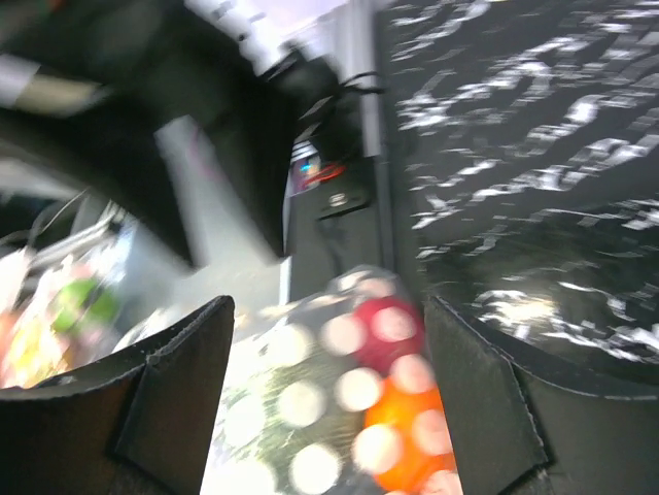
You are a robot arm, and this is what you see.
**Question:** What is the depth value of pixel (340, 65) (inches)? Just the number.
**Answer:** 23.7

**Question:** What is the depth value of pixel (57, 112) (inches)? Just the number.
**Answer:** 6.1

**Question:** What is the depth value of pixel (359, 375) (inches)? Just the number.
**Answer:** 11.6

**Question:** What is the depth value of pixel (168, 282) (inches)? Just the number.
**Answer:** 23.4

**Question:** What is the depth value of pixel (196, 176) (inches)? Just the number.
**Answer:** 26.6

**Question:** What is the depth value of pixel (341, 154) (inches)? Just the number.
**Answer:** 19.4

